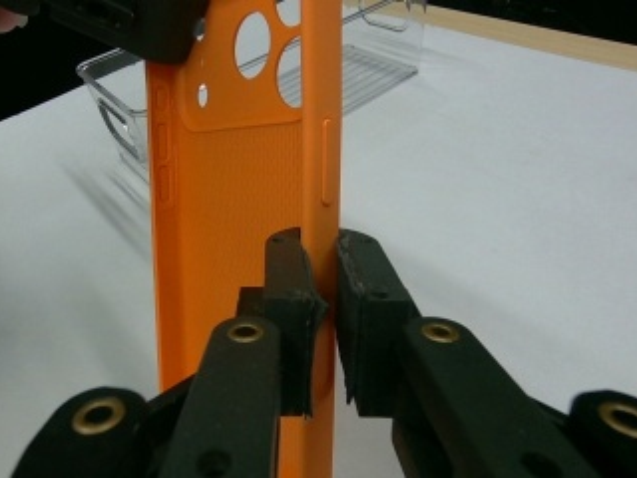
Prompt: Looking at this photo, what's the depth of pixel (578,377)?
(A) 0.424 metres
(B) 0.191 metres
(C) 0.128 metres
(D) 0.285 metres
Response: (B)

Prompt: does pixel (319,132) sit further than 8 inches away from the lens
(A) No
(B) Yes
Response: (A)

